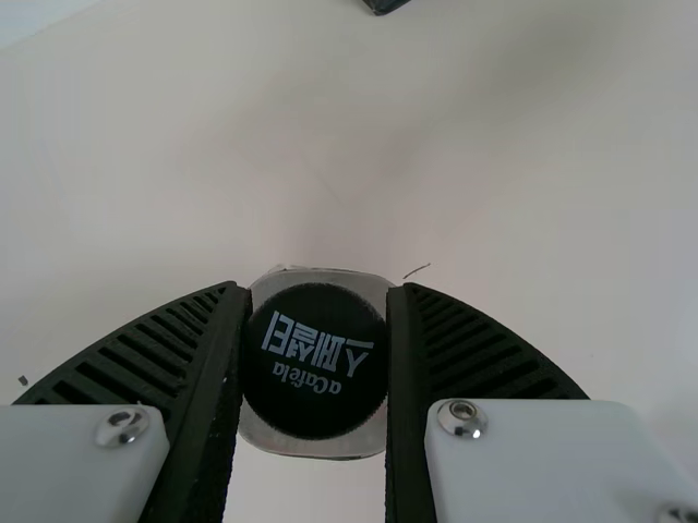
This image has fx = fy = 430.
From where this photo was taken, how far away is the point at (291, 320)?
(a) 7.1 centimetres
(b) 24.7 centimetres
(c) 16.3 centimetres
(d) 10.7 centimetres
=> (d) 10.7 centimetres
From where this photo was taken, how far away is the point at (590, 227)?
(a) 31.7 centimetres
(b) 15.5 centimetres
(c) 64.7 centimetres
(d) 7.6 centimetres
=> (a) 31.7 centimetres
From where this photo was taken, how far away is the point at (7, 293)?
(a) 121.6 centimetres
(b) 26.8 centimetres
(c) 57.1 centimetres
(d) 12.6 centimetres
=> (b) 26.8 centimetres
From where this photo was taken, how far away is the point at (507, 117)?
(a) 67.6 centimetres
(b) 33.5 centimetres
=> (b) 33.5 centimetres
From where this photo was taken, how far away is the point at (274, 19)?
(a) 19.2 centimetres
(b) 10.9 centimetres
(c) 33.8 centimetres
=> (c) 33.8 centimetres
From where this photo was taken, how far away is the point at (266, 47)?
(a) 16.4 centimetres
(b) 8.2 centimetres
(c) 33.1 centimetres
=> (c) 33.1 centimetres
